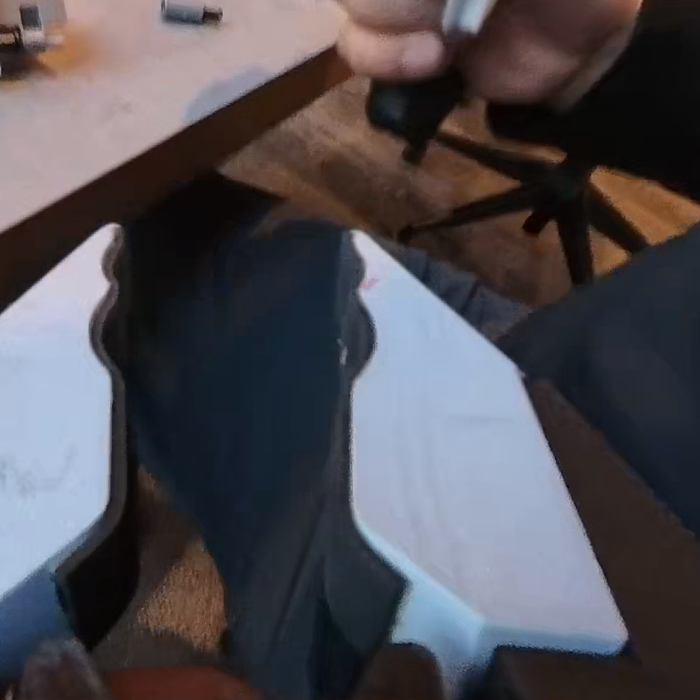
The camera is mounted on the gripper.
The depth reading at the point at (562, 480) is 0.08 m.
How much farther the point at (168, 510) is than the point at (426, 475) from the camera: 0.78 m.
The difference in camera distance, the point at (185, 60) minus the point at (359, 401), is 0.15 m.
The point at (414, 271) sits 0.30 m from the camera.
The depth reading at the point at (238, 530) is 0.22 m.
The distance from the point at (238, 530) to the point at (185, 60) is 0.17 m.
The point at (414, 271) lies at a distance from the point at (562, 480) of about 0.22 m.
